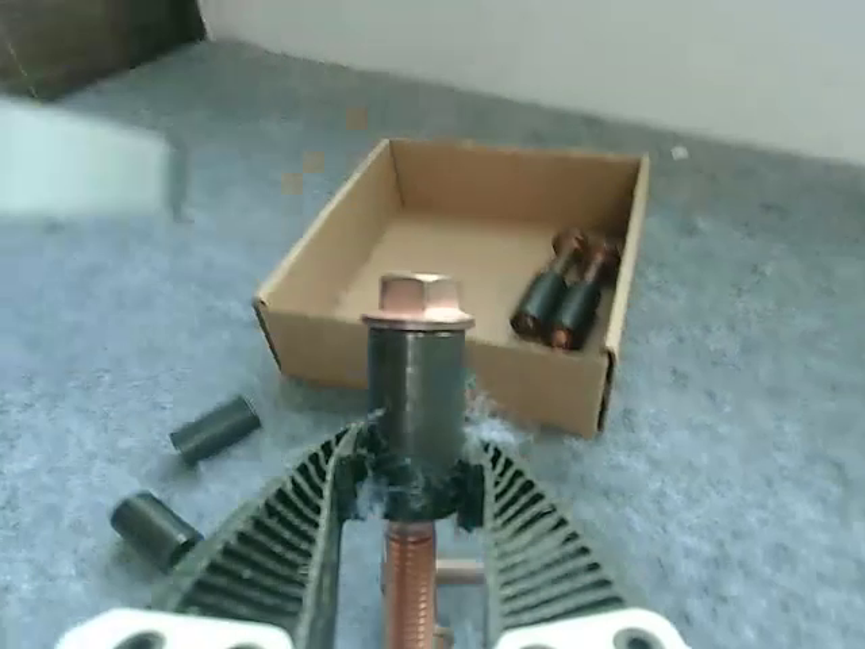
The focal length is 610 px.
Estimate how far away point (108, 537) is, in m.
0.241
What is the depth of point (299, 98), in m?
0.545
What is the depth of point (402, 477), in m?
0.109
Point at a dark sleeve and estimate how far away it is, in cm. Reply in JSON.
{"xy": [421, 386], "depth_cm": 10.7}
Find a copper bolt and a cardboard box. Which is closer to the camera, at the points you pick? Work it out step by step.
Copper bolt: at (422, 299), depth: about 10.7 cm
Cardboard box: at (331, 345), depth: about 26.2 cm
Comparison: 10.7 < 26.2
Answer: copper bolt
